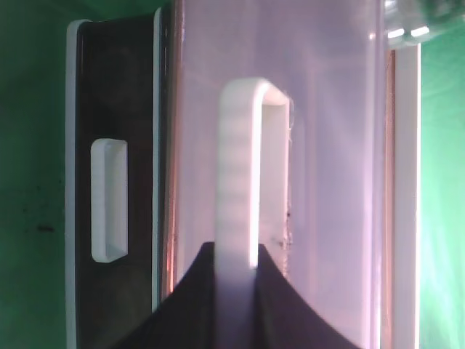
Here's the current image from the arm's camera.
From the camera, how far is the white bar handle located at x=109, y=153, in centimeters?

I'd say 27.8 cm.

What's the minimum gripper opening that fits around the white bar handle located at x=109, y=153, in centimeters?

Best guess: 2.9 cm.

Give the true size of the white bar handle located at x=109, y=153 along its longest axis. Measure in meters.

Maybe 0.095 m.

